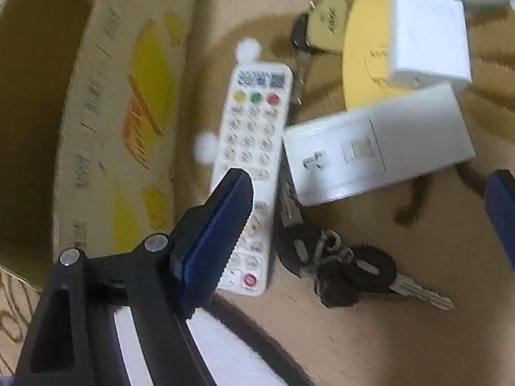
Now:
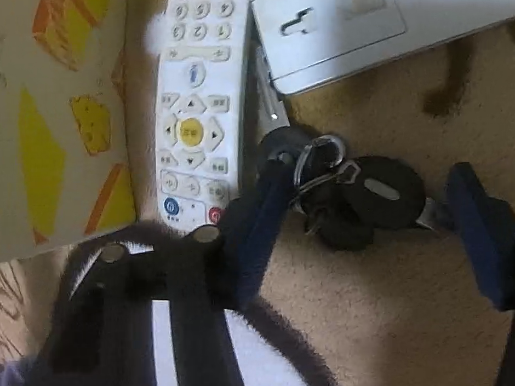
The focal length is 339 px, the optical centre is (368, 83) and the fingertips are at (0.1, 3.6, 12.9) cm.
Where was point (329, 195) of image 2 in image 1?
[333, 269]
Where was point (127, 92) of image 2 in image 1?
[178, 184]
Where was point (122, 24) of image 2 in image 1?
[176, 134]
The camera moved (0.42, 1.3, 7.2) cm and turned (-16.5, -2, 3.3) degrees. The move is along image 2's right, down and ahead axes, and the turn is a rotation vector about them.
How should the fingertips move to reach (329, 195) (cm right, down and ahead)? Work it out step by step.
In image 1: (333, 269)
Lens distortion: too large to triangulate
Depth by eye ≈ 11.1 cm
Right of the camera ≈ -1.3 cm
Down from the camera ≈ 3.9 cm
From the fingertips = (right, down, depth) - fingertips = (-1.3, 3.9, 11.1) - (0.1, 3.6, 12.9) = (-1.4, 0.3, -1.8) cm
Would closing now pinch that exact spot? yes
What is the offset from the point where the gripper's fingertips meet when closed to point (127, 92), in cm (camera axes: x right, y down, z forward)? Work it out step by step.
In image 1: (178, 184)
Lens distortion: too large to triangulate
Depth by eye ≈ 14.1 cm
Right of the camera ≈ -12.2 cm
Down from the camera ≈ 0.5 cm
From the fingertips = (right, down, depth) - fingertips = (-12.2, 0.5, 14.1) - (0.1, 3.6, 12.9) = (-12.3, -3.1, 1.2) cm
Would closing now pinch that exact spot? no
